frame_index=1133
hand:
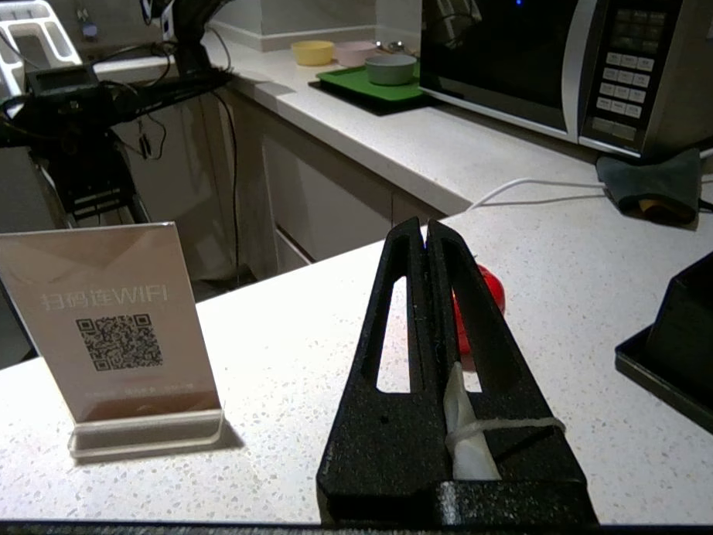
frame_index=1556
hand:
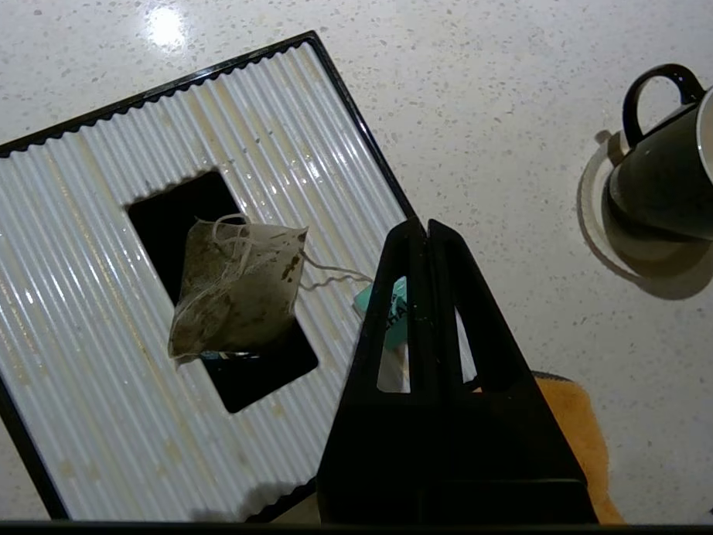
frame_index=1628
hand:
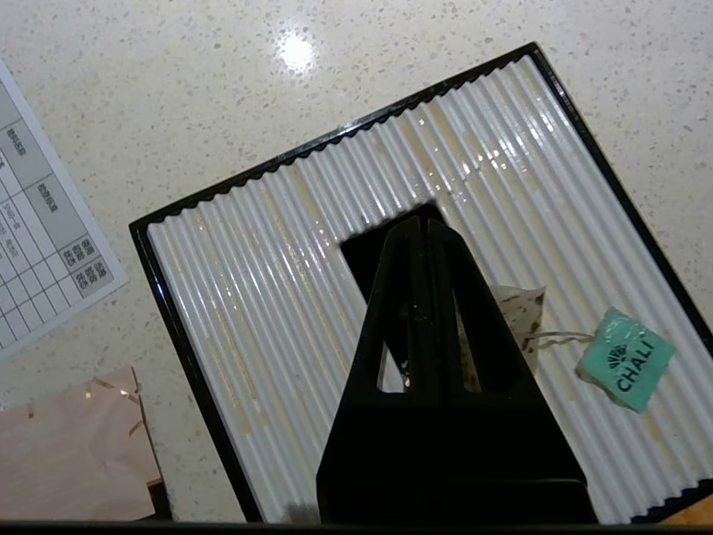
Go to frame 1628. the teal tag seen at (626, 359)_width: 0.020 metres
